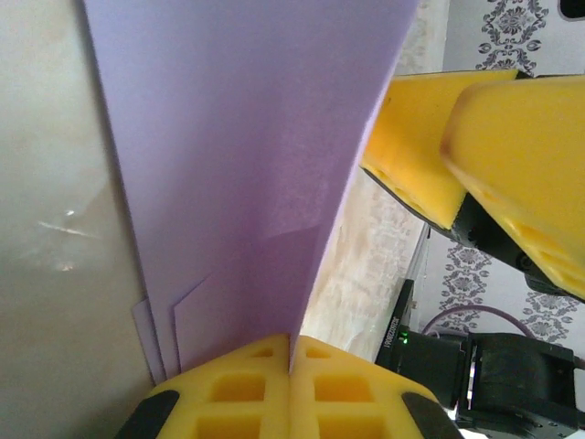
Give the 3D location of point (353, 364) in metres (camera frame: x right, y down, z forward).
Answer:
(0.014, 0.029, 0.074)

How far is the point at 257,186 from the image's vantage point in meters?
0.077

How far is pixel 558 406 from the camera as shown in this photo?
0.275 m

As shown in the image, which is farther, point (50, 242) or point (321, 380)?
point (321, 380)

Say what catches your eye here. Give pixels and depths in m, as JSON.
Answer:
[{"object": "folded paper sheet", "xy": [246, 165], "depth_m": 0.074}]

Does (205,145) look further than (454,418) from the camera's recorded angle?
No

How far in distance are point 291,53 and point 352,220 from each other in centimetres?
12.6

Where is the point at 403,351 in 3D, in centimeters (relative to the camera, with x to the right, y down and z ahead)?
(11.3, 12.5, 34.7)

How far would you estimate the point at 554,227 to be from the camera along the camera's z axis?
0.063 metres

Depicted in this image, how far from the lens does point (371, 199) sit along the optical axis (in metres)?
0.214

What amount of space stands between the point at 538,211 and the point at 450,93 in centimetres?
6.0

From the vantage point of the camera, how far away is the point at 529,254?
0.083 meters

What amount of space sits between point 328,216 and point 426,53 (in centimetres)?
30.5

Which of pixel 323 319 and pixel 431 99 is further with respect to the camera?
pixel 323 319

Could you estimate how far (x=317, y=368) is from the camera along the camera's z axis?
73 mm

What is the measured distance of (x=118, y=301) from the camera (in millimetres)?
62

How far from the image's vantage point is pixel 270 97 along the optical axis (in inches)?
2.76

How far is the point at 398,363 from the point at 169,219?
0.328 m
